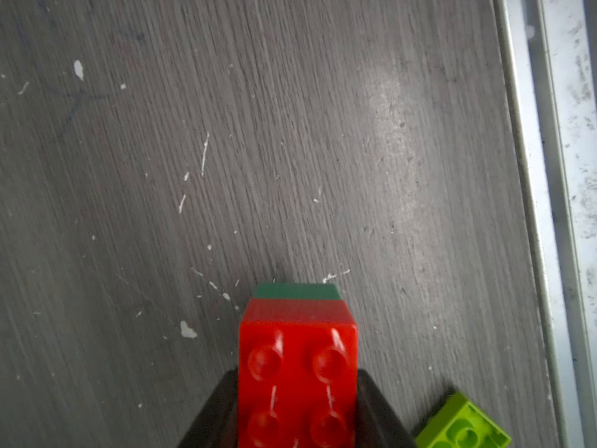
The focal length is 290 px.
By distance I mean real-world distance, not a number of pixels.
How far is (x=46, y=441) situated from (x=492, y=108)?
0.30 metres

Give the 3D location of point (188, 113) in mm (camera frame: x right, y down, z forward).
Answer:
(-57, -53, 147)

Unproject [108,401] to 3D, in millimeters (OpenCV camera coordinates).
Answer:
(-107, 93, 158)

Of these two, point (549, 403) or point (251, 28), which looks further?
point (549, 403)

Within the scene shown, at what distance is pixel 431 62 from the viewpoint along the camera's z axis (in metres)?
0.15

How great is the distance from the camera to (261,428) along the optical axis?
2.74 inches

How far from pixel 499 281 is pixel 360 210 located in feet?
0.28

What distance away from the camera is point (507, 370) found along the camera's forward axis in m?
0.17

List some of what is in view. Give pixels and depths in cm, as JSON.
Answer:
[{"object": "red block", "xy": [297, 378], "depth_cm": 7.1}]

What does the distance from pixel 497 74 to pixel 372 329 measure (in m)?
0.14

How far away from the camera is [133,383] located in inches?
6.22

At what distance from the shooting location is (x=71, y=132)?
0.15 m

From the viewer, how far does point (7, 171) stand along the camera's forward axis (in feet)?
0.48

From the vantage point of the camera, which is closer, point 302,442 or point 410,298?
point 302,442

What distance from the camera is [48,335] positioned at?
6.07 inches

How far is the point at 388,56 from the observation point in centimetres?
14.9

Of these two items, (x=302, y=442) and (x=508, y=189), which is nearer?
(x=302, y=442)

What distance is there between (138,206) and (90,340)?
2.98 inches
